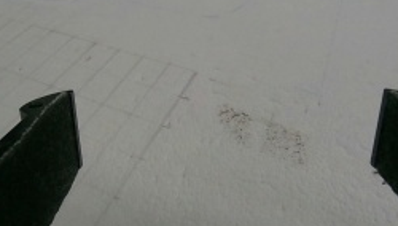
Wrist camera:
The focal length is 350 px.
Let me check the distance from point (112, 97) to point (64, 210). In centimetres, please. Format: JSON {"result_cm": 7.3}
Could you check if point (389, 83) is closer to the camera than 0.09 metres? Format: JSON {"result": false}
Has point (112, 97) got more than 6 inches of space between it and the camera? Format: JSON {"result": true}
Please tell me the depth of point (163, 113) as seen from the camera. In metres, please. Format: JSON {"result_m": 0.198}
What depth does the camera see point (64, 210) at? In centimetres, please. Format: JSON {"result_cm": 15.7}
